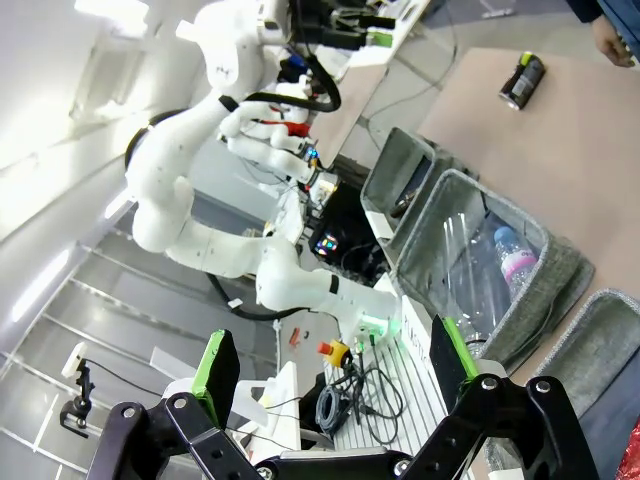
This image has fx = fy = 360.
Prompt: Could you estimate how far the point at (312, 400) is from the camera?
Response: Depth: 110.8 centimetres.

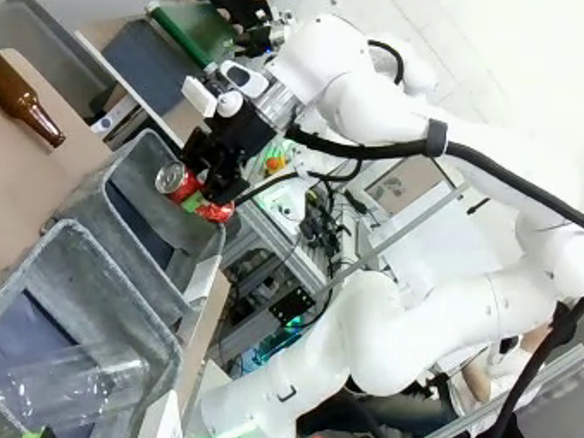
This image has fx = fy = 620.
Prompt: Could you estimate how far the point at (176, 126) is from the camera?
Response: Depth: 176.4 centimetres.

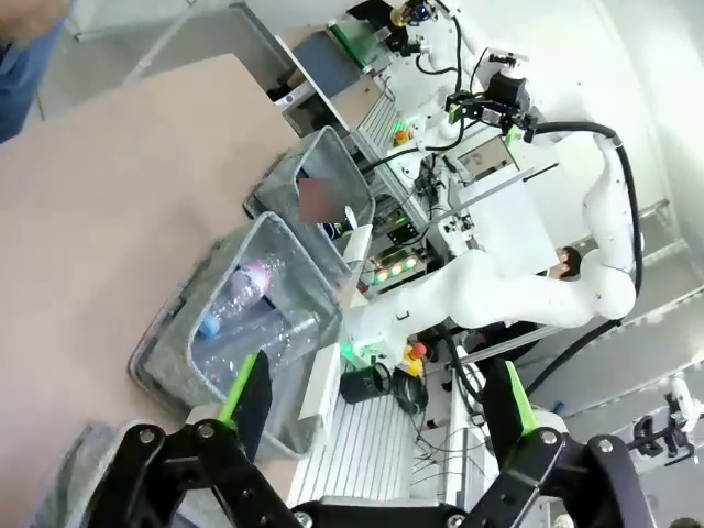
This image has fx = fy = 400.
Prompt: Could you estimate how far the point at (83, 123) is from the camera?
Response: Depth: 42.0 centimetres.

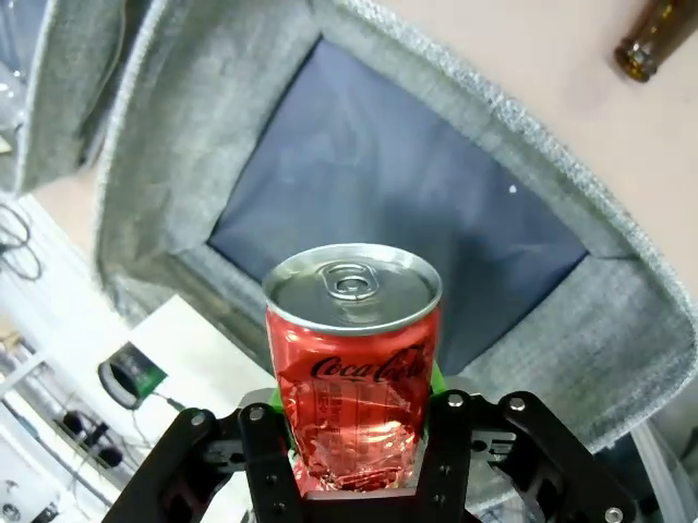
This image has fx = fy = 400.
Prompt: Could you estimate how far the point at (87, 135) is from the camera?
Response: Depth: 25.9 centimetres.

